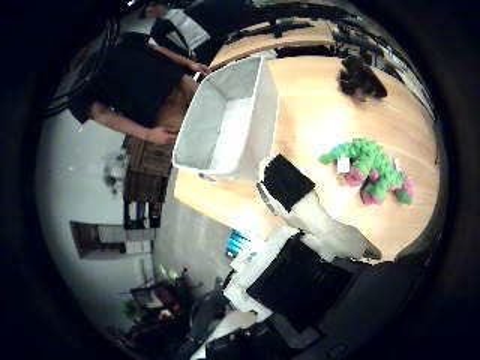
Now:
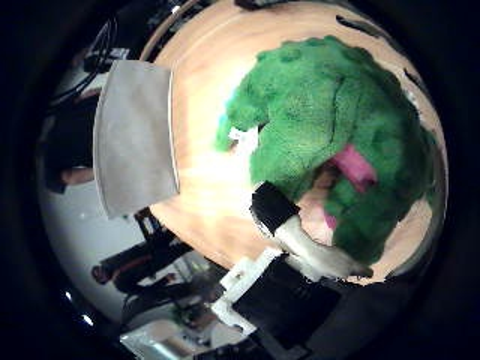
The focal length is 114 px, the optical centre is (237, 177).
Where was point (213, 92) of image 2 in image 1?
[321, 132]
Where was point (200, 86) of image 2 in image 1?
[311, 123]
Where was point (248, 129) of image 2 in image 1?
[346, 157]
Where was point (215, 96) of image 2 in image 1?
[322, 134]
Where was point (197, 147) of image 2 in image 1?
[302, 154]
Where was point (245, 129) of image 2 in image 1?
[345, 157]
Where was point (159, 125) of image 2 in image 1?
[272, 127]
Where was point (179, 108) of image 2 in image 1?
[288, 125]
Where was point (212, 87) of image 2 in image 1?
[320, 129]
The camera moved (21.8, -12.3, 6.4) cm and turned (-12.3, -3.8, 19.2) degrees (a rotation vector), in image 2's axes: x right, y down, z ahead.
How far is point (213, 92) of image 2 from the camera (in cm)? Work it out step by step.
Same point in image 1: (321, 132)
Lens distortion: too large to triangulate
Estimated depth: about 13.6 cm
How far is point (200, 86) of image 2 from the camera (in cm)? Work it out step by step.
Same point in image 1: (311, 123)
Lens distortion: too large to triangulate
Estimated depth: about 14.8 cm
